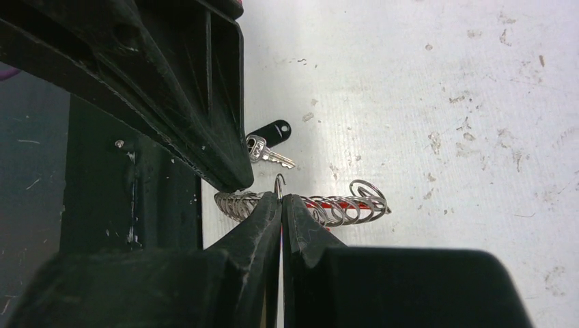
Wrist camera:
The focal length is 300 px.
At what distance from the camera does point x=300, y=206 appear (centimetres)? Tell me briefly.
Around 11.8 cm.

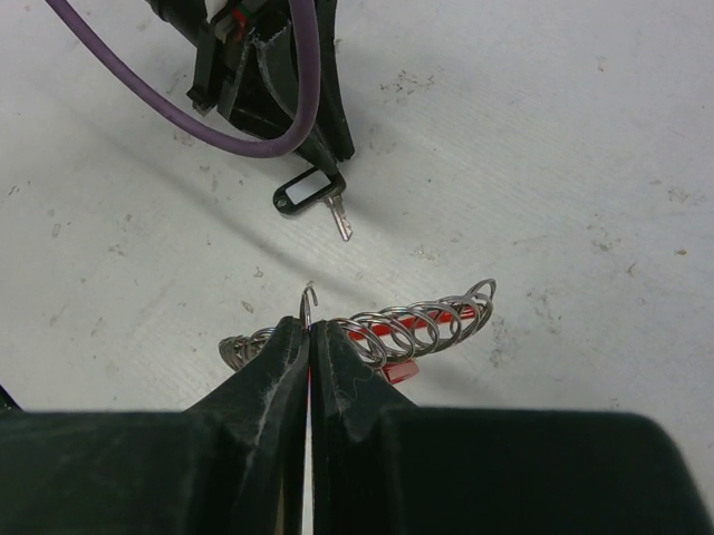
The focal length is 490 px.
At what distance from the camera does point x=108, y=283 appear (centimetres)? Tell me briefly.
Around 34.0 cm.

